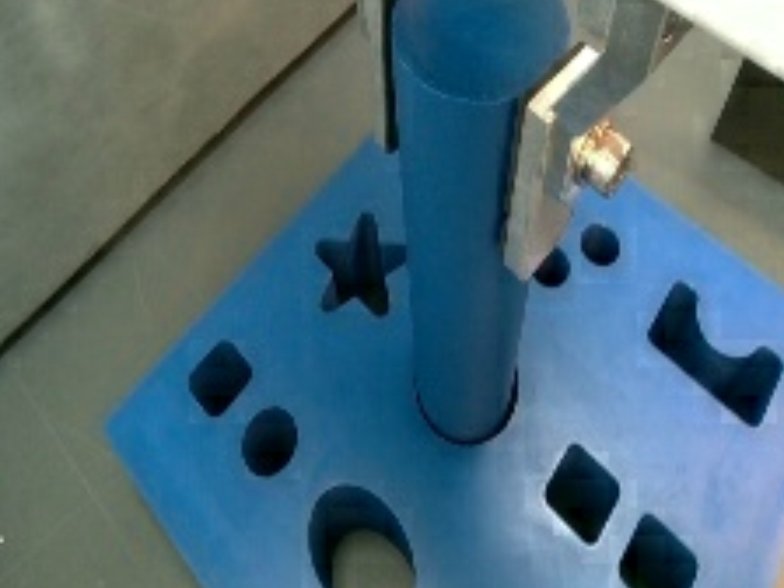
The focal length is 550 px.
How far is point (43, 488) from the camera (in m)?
0.264
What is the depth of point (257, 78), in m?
0.367
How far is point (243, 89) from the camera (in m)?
0.361
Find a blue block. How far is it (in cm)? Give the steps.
Location: (617, 551)
Edges: (173, 349), (779, 569)
Apparent span = √((779 − 173)² + (569 − 349)²) = 645 px
Physical span ≈ 24.7 cm
Distance from the camera = focal length × physical span ÷ apparent span = 550 × 24.7 ÷ 645 = 21.1 cm
